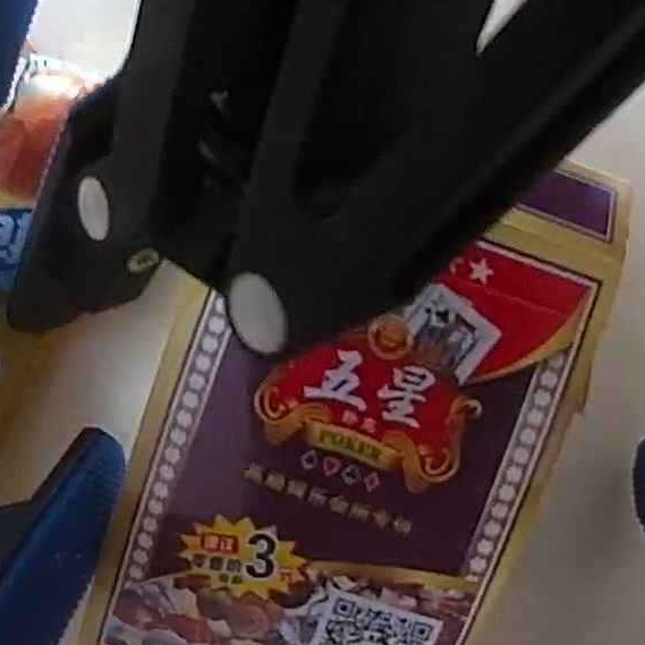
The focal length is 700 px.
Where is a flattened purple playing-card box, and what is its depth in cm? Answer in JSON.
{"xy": [375, 467], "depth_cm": 9.6}
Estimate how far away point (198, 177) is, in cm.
6.5
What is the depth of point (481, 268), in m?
0.098
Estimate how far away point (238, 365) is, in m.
0.097
